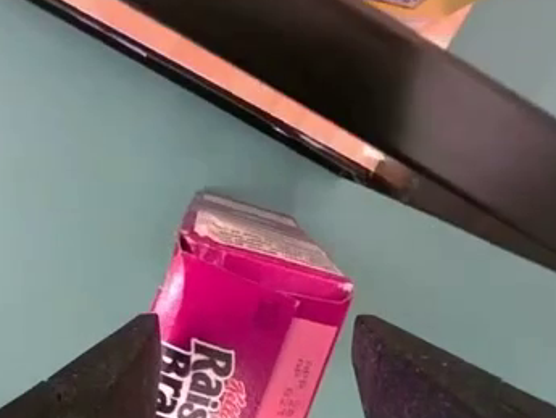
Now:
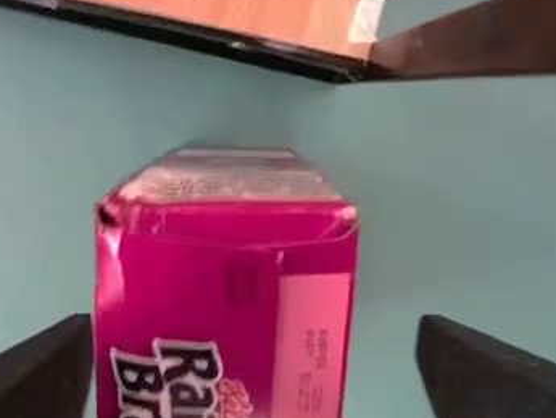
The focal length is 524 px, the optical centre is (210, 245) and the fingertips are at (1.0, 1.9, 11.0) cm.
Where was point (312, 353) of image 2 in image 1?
[298, 375]
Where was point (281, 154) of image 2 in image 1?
[286, 220]
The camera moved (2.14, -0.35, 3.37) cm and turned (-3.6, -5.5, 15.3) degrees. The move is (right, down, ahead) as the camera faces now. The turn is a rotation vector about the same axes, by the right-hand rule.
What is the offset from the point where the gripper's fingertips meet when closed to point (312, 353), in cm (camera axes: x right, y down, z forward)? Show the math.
Match in image 1: (298, 375)
Lens distortion: small
Without the rotation = (298, 375) rotated by (3.6, 5.5, -15.3) degrees = (376, 309)
Shift in x = 376 − 312 = 64 px
Pixels from centre = 376 − 210 = 166 px
Depth = (focal length × move right − pixels from centre × move ahead) ÷ shift = (524 × 2.14 − 166 × 3.37) ÷ 64 = (1121.36 − 559.42) ÷ 64 = 561.94 ÷ 64 = 8.8 cm
Right of the camera = (x − centre x) × depth ÷ focal length = (312 − 210) × 8.8 ÷ 524 = 1.7 cm
Down from the camera = (y − centre y) × depth ÷ focal length = (353 − 245) × 8.8 ÷ 524 = 1.8 cm
Offset = (right, down, depth) − fingertips = (1.7, 1.8, 8.8) − (1.0, 1.9, 11.0) = (0.7, -0.1, -2.2) cm
Is that point where the fingertips would close? yes
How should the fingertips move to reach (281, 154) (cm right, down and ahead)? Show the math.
Match in image 1: (286, 220)
Lens distortion: small
Without the rotation = (286, 220) rotated by (3.6, 5.5, -15.3) degrees = (324, 160)
Shift in x = 324 − 281 = 43 px
Pixels from centre = 324 − 210 = 114 px
Depth = (focal length × move right − pixels from centre × move ahead) ÷ shift = (524 × 2.14 − 114 × 3.37) ÷ 43 = (1121.36 − 384.18) ÷ 43 = 737.18 ÷ 43 = 17.1 cm
Right of the camera = (x − centre x) × depth ÷ focal length = (281 − 210) × 17.1 ÷ 524 = 2.3 cm
Down from the camera = (y − centre y) × depth ÷ focal length = (154 − 245) × 17.1 ÷ 524 = -3.0 cm
Offset = (right, down, depth) − fingertips = (2.3, -3.0, 17.1) − (1.0, 1.9, 11.0) = (1.3, -4.9, 6.1) cm
Is that point where the fingertips would close? no
